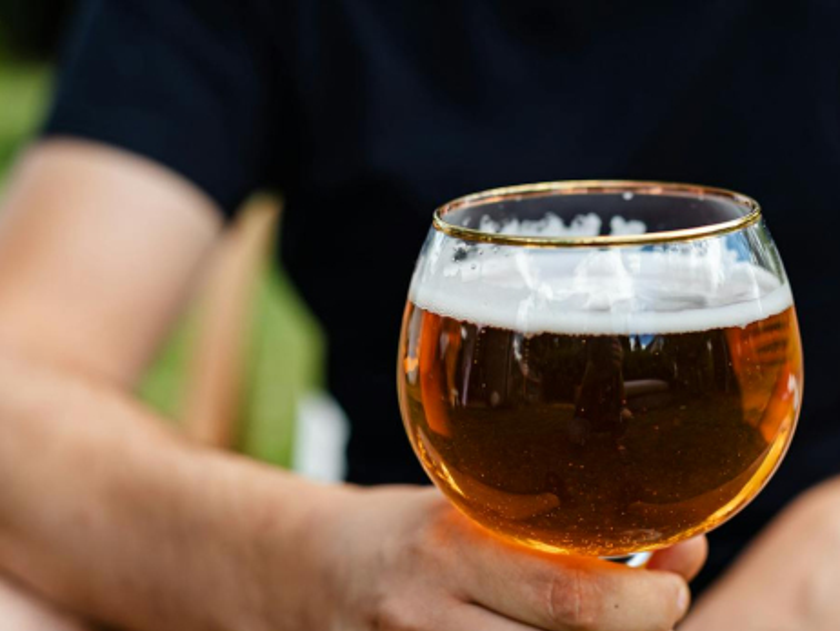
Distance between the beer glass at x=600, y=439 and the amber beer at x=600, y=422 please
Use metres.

0.004 metres.

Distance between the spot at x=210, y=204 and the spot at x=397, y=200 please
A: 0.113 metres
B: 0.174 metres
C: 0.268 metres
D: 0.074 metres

D

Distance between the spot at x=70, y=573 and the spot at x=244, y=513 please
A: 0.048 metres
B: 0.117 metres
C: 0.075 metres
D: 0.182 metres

C

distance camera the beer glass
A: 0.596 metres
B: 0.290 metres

A

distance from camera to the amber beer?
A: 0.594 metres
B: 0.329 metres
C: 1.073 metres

A

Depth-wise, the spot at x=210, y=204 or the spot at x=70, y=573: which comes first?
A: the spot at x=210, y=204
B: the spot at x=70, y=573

B

